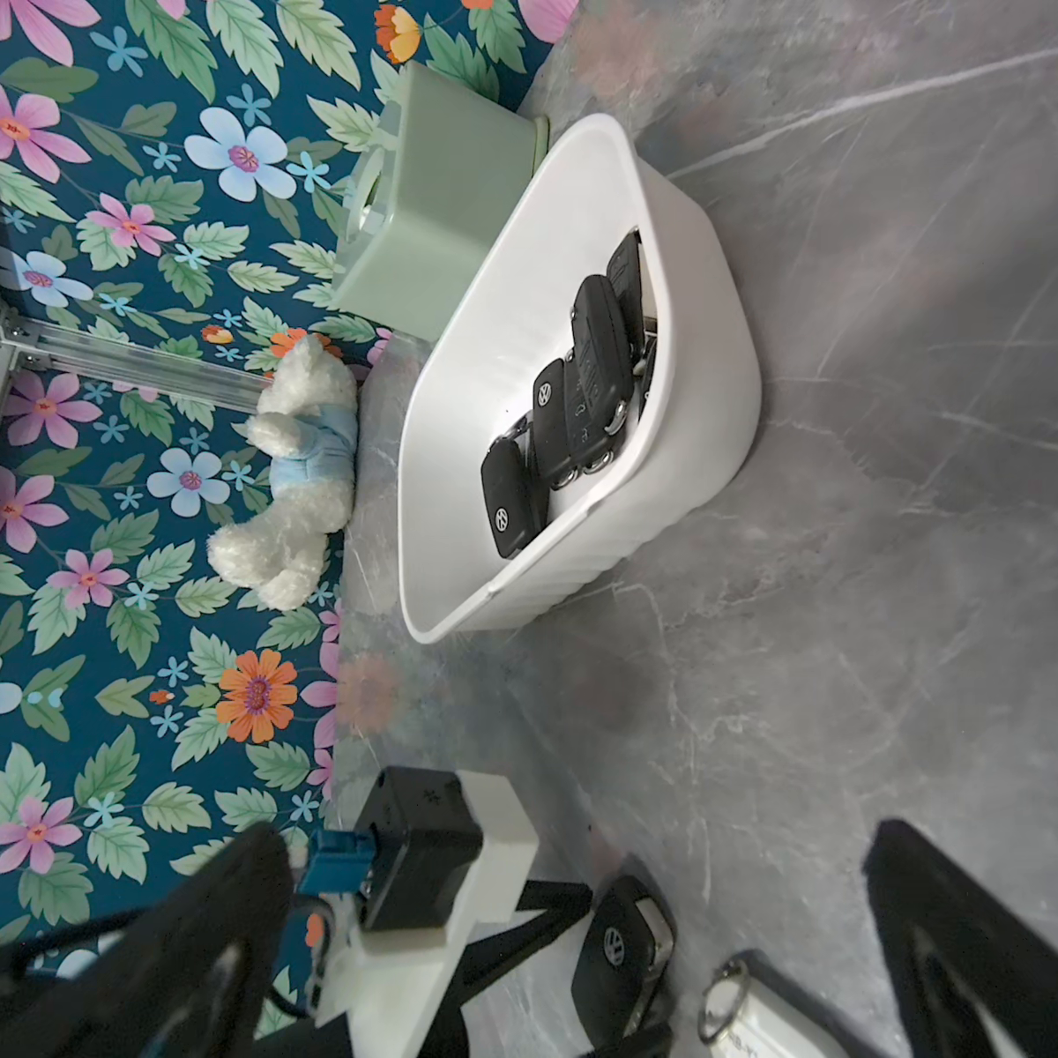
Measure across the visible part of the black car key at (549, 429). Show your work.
Real size ≈ 6.4 cm
Edges: (542, 371), (557, 488)
Apparent size = √((557 − 542)² + (488 − 371)²) = 118 px
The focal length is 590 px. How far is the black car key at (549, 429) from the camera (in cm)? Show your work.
Distance = focal length × real size / apparent size = 590 × 6.4 / 118 = 32.0 cm
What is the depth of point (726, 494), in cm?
23.8
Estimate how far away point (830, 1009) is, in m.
0.179
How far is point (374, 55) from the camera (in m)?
0.470
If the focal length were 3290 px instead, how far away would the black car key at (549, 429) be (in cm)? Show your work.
Distance = focal length × real size / apparent size = 3290 × 6.4 / 118 = 178.4 cm
